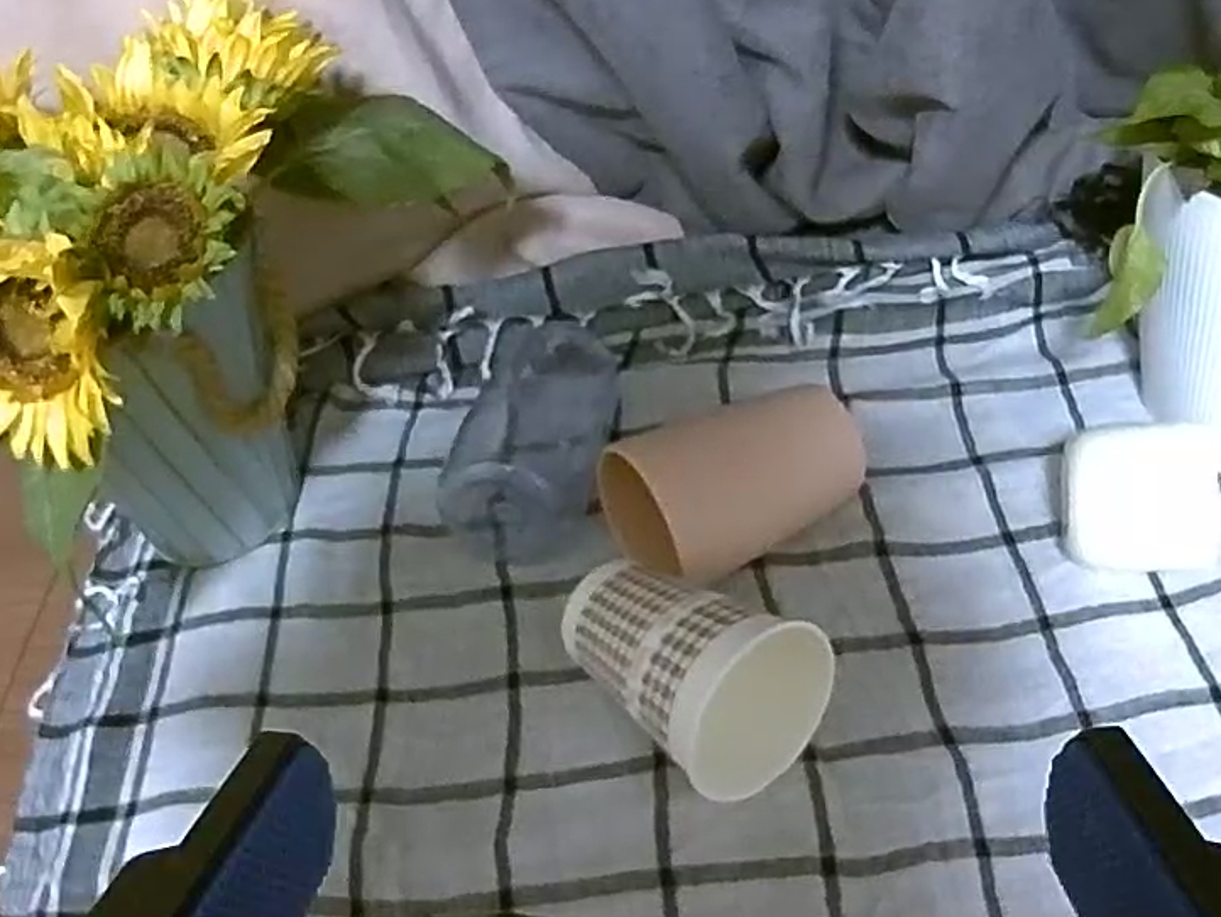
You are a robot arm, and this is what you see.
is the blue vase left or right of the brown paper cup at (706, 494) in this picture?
left

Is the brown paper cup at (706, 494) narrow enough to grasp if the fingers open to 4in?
Yes

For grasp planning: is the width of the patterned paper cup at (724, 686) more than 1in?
Yes

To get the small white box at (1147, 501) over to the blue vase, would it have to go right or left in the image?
left

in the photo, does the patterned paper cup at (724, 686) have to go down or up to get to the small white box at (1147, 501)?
up

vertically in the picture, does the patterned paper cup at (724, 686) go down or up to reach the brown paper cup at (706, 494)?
up

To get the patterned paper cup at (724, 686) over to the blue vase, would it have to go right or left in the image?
left

